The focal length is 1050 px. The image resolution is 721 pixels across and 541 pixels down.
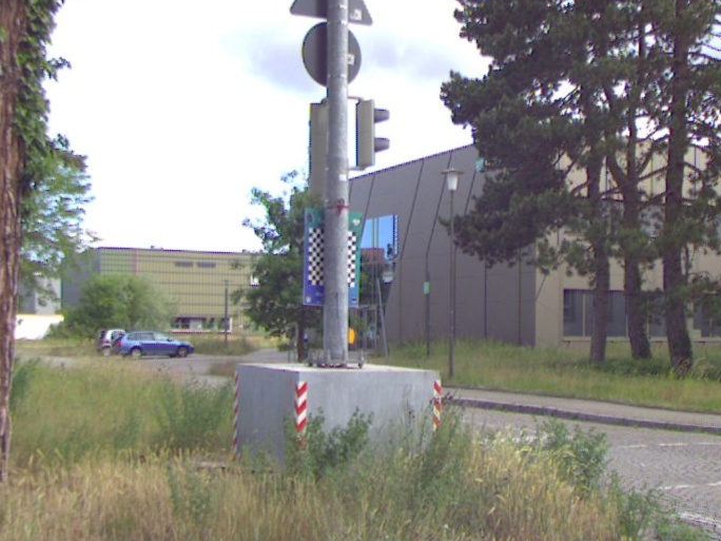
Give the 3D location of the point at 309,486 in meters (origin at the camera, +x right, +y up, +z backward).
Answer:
(-0.34, -1.41, -7.01)

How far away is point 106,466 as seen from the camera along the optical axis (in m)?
7.85

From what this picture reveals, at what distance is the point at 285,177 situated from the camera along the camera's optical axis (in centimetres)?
3887

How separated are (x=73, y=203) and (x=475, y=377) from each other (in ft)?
57.6

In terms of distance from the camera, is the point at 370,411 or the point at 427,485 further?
the point at 370,411

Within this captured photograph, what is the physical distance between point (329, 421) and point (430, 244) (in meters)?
45.3

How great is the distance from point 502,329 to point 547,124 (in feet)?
65.6

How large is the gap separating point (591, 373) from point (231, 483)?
21.6 meters

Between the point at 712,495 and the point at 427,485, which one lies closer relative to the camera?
the point at 427,485

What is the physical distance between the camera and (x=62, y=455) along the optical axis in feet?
25.1

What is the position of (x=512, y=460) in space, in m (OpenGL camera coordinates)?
(1.18, -1.41, -8.03)

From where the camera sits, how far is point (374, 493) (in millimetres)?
7537

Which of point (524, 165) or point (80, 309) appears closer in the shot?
point (524, 165)

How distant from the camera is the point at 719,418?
698 inches

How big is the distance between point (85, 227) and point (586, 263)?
1882cm

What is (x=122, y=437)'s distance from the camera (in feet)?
28.7

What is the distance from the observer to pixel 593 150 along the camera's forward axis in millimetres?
28454

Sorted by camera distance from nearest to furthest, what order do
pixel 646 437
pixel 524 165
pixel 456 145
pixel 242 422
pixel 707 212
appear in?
pixel 242 422 → pixel 646 437 → pixel 707 212 → pixel 524 165 → pixel 456 145

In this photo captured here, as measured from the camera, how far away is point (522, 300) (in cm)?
4649

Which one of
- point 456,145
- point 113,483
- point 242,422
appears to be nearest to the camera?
point 113,483

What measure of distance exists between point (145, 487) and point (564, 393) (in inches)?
647

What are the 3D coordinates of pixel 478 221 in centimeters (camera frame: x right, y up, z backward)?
(371, 145, -3293)

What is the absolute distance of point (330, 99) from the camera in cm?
957
